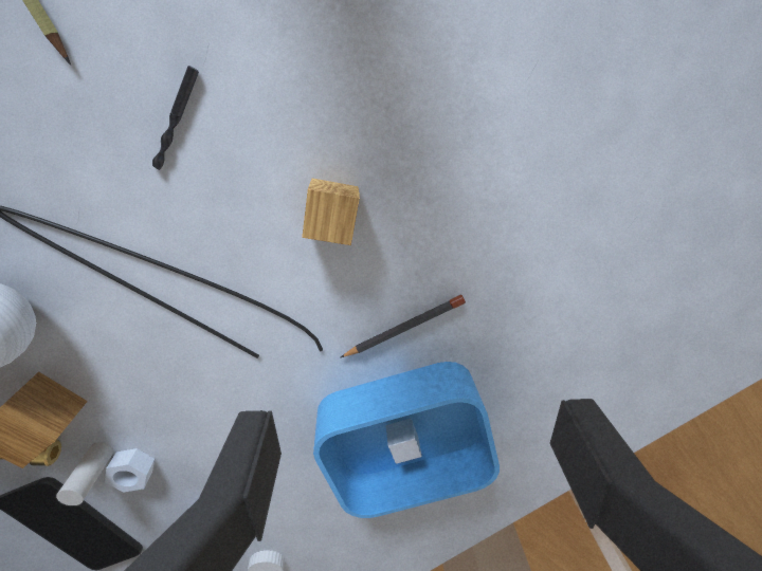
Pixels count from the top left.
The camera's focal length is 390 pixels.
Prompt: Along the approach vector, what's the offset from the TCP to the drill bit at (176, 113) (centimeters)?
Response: I'd say 21.7 centimeters.

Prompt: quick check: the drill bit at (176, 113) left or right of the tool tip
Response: My answer: left.

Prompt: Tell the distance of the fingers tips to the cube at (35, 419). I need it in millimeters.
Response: 388 millimeters, roughly.

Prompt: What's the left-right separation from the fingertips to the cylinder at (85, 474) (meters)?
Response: Roughly 0.292 meters left.

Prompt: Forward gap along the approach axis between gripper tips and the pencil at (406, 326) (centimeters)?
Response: Roughly 21.6 centimeters ahead of the tips.

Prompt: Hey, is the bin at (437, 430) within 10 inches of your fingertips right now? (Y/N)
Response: N.

